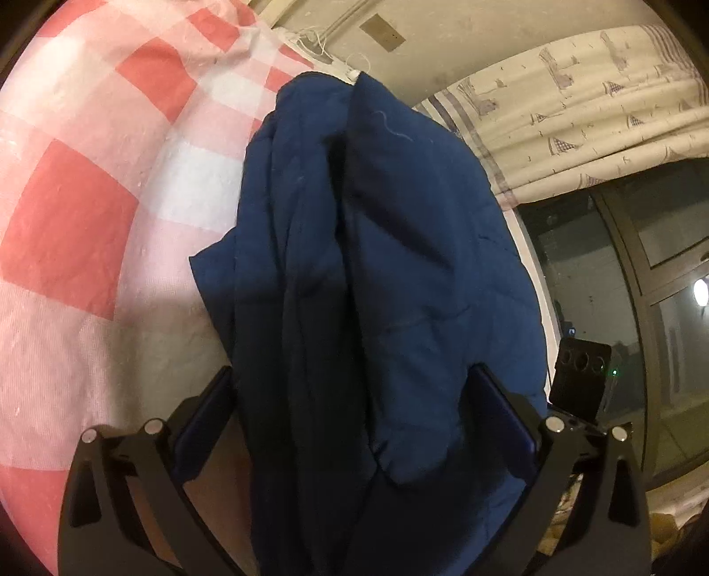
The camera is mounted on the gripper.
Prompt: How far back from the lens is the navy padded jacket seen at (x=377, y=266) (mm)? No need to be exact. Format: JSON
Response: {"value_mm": 89}

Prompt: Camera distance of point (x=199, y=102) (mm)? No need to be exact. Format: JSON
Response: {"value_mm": 130}

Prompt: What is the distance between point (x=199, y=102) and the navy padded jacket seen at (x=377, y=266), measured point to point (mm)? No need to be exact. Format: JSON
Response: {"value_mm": 168}

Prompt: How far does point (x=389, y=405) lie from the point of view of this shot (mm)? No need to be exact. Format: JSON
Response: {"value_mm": 89}

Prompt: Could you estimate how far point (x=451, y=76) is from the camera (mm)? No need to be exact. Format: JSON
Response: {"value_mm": 871}

